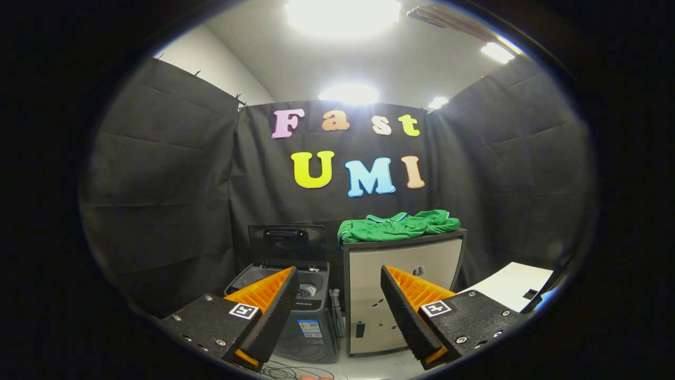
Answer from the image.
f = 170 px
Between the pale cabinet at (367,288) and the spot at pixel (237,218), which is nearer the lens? the pale cabinet at (367,288)
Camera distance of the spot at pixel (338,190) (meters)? 1.287 m
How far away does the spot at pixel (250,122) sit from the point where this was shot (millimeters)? 1089 mm
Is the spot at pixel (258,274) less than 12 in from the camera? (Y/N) N
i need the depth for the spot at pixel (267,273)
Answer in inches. 25.7 in
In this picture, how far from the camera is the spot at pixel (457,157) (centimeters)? 112.0 cm
